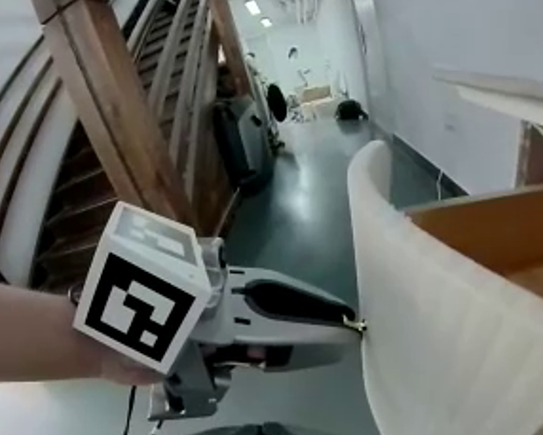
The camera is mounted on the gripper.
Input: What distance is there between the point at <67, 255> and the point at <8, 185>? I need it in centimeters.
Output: About 72.8 cm apart.
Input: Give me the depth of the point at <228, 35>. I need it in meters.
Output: Its depth is about 2.471 m.
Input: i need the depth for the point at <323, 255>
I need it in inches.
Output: I'd estimate 55.9 in.
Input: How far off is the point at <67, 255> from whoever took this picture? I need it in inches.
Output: Roughly 61.3 in from the viewpoint.
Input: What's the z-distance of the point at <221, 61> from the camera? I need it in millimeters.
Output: I'd estimate 2527 mm.
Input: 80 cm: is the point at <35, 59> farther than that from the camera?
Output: Yes
